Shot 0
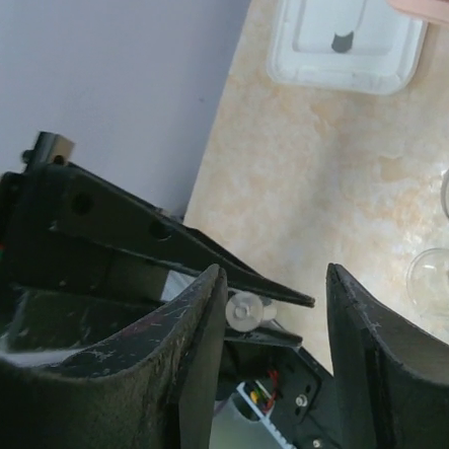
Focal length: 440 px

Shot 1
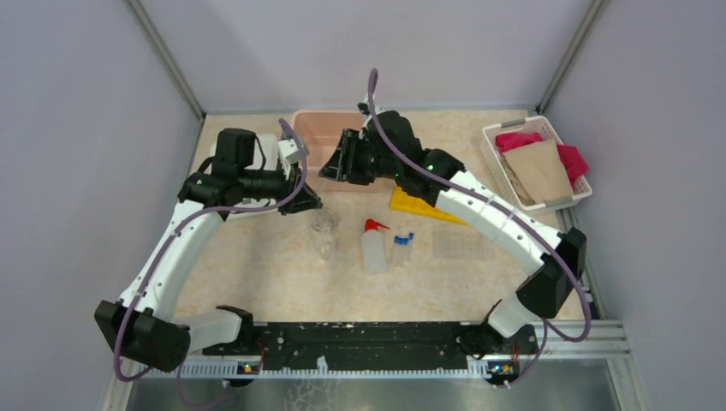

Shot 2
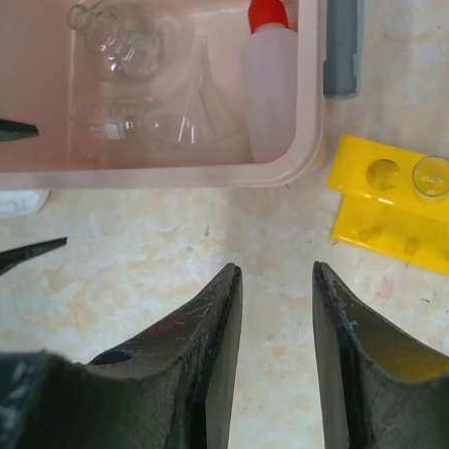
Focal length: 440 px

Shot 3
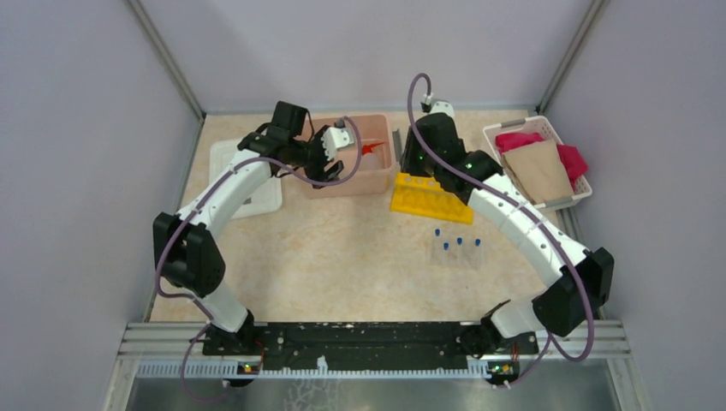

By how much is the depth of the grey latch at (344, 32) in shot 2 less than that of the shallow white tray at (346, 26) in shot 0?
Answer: 240 millimeters.
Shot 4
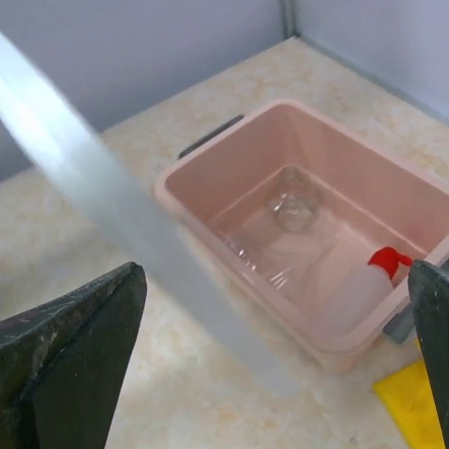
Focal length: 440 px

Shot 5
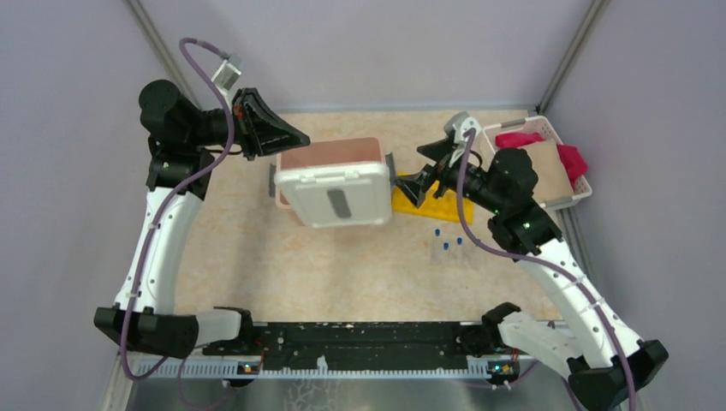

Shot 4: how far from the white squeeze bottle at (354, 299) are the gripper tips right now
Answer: 333 millimeters.
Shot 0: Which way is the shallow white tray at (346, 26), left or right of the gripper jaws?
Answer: Right.
